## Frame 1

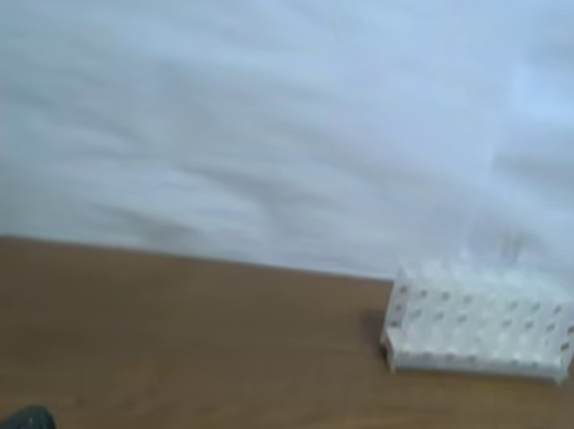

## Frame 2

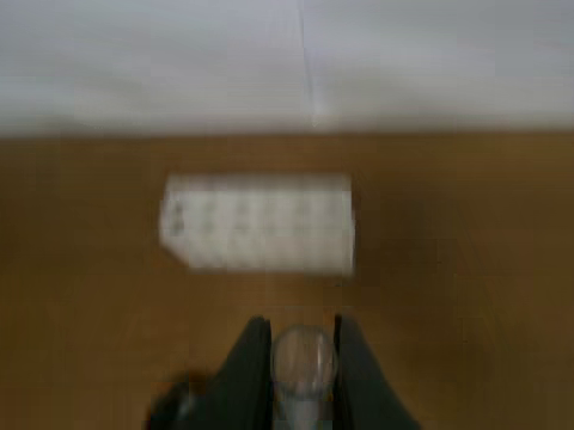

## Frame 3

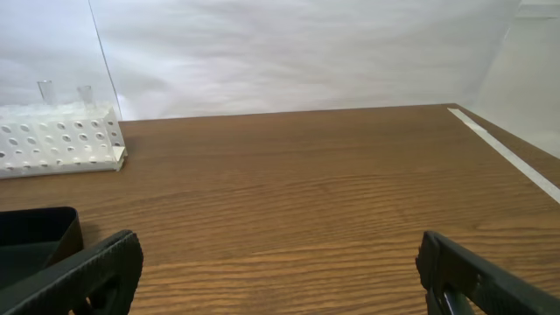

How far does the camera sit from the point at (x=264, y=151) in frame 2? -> 49.2 centimeters
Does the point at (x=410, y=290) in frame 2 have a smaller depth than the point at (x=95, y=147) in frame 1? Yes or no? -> Yes
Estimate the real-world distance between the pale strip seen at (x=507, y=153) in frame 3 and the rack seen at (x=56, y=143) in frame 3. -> 72.9 centimeters
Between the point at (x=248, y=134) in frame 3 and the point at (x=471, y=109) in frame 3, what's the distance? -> 58.0 centimeters
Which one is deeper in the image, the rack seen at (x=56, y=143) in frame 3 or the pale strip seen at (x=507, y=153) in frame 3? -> The pale strip
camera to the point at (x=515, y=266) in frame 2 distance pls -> 38.1 centimeters
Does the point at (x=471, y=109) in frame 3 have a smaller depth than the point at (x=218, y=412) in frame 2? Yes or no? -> No
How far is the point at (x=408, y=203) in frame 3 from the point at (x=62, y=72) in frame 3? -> 63.4 centimeters
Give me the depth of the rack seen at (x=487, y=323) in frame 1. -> 47.7 centimeters
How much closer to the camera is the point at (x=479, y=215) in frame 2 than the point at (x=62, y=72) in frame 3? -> 11.4 centimeters
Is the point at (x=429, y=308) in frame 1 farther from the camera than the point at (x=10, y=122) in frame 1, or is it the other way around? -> The point at (x=10, y=122) in frame 1
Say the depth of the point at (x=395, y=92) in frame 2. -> 44.8 centimeters
